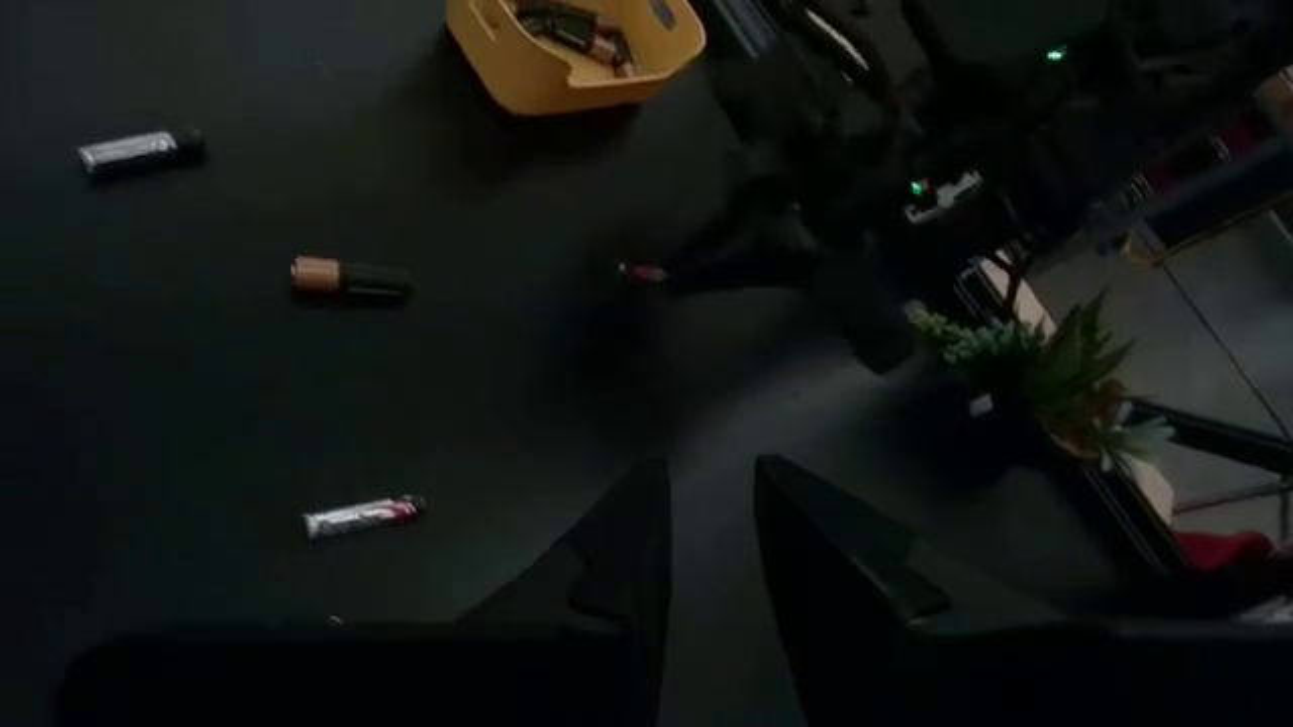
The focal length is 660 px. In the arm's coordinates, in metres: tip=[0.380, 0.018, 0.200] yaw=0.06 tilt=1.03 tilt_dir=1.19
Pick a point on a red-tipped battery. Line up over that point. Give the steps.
Red-tipped battery: pixel (392, 511)
Going straight down, the gripper lands at: (383, 635)
Offset right in the picture ≈ -0.007 m
Offset up in the picture ≈ 0.045 m
Picture right, in the arm's axes = (cos(yaw), sin(yaw)) = (cos(0.06), sin(0.06)) = (0.998, 0.060)
Picture up, in the arm's axes = (-sin(yaw), cos(yaw)) = (-0.060, 0.998)
Move = offset right × picture right + offset up × picture up = -0.007 × (0.998, 0.060) + 0.045 × (-0.060, 0.998) = (-0.010, 0.044) m
Goal = tip + move = (0.380, 0.018) + (-0.010, 0.044) = (0.370, 0.062) m
Distance to move = √((-0.010)² + 0.044²) = 0.045 m
Lined up to begin with (within 0.02 m)? 0.045 ≥ 0.02, so no
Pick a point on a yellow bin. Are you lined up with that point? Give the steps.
Yellow bin: pixel (546, 79)
Going straight down, the gripper lands at: (383, 635)
Offset right in the picture ≈ 0.017 m
Offset up in the picture ≈ 0.284 m
Picture right, in the arm's axes = (cos(yaw), sin(yaw)) = (cos(0.06), sin(0.06)) = (0.998, 0.060)
Picture up, in the arm's axes = (-sin(yaw), cos(yaw)) = (-0.060, 0.998)
Move = offset right × picture right + offset up × picture up = 0.017 × (0.998, 0.060) + 0.284 × (-0.060, 0.998) = (0.000, 0.284) m
Goal = tip + move = (0.380, 0.018) + (0.000, 0.284) = (0.380, 0.302) m
Distance to move = √(0.000² + 0.284²) = 0.284 m
Lined up (within 0.02 m)? 0.284 ≥ 0.02, so no
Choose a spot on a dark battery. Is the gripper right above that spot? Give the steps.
Dark battery: pixel (158, 150)
Going straight down, the gripper lands at: (383, 635)
Offset right in the picture ≈ -0.129 m
Offset up in the picture ≈ 0.175 m
Picture right, in the arm's axes = (cos(yaw), sin(yaw)) = (cos(0.06), sin(0.06)) = (0.998, 0.060)
Picture up, in the arm's axes = (-sin(yaw), cos(yaw)) = (-0.060, 0.998)
Move = offset right × picture right + offset up × picture up = -0.129 × (0.998, 0.060) + 0.175 × (-0.060, 0.998) = (-0.139, 0.167) m
Goal = tip + move = (0.380, 0.018) + (-0.139, 0.167) = (0.241, 0.185) m
Distance to move = √((-0.139)² + 0.167²) = 0.217 m
Lined up (within 0.02 m)? 0.217 ≥ 0.02, so no
